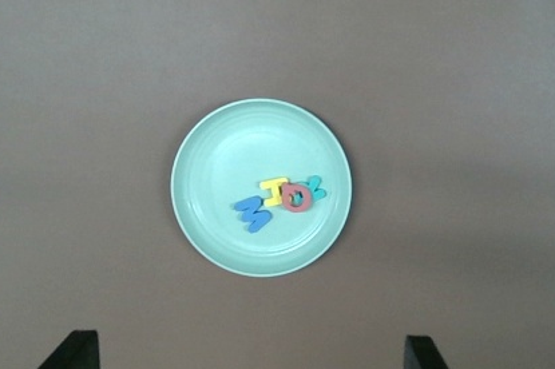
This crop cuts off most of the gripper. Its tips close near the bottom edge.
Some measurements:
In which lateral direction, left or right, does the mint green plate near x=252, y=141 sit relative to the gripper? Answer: Left.
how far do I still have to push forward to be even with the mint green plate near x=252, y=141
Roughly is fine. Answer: 43 cm.
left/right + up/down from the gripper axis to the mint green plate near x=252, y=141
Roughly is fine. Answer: Left 3 cm and up 5 cm.
